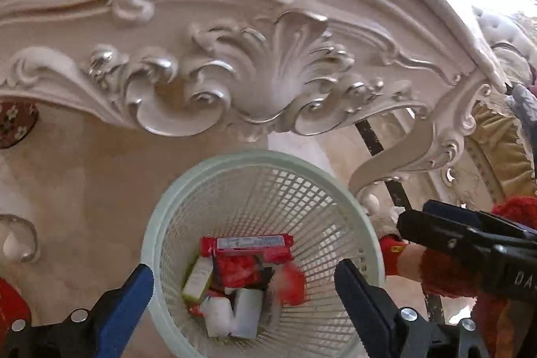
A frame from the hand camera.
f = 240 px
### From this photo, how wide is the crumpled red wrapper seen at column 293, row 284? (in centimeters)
5 cm

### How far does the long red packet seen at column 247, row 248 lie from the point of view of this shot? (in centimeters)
35 cm

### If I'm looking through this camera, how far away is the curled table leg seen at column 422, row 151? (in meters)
0.33 m

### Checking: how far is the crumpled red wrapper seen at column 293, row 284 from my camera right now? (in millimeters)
337 mm

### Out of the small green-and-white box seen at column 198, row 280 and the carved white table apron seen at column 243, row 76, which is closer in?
The carved white table apron

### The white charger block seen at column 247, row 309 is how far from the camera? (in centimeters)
33 cm

